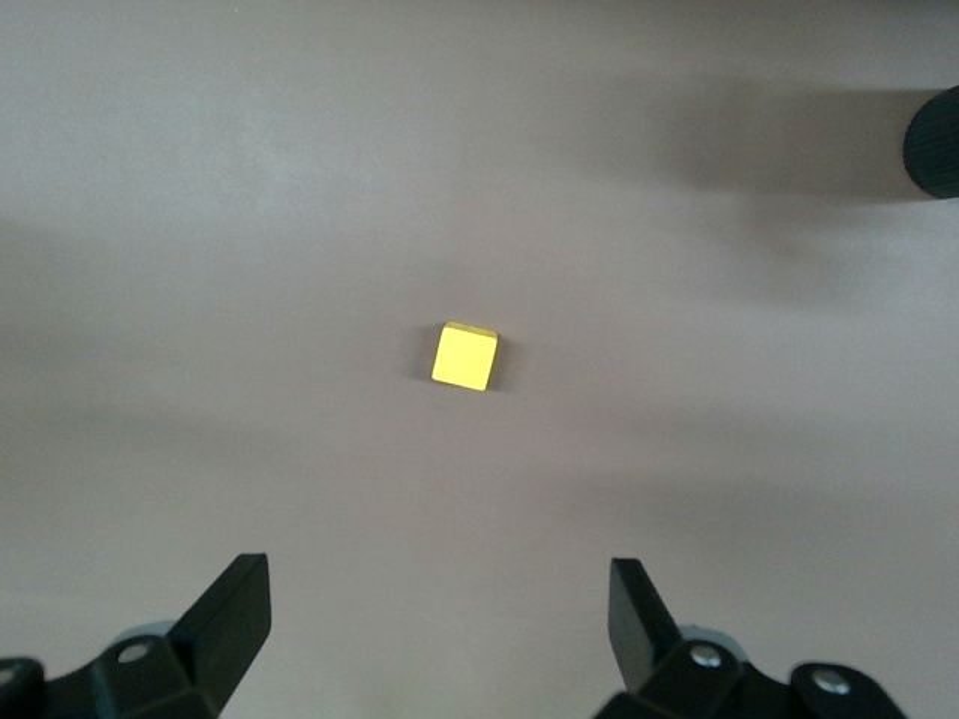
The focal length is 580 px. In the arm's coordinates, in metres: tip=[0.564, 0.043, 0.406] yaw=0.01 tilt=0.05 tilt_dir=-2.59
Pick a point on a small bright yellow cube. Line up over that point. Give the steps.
Small bright yellow cube: at (468, 348)
Where the gripper would land: (484, 371)
Offset right in the image ≈ -0.015 m
Offset up in the image ≈ 0.021 m
Image right, in the arm's axes = (cos(yaw), sin(yaw)) = (cos(0.01), sin(0.01)) = (1.000, 0.010)
Image up, in the arm's axes = (-sin(yaw), cos(yaw)) = (-0.010, 1.000)
Move = offset right · image right + offset up · image up = -0.015 · (1.000, 0.010) + 0.021 · (-0.010, 1.000) = (-0.015, 0.021) m
New position = tip + move = (0.564, 0.043) + (-0.015, 0.021) = (0.549, 0.064) m
Distance to move = √((-0.015)² + 0.021²) = 0.026 m
Lined up before the move (within 0.02 m)? 0.026 ≥ 0.02, so no
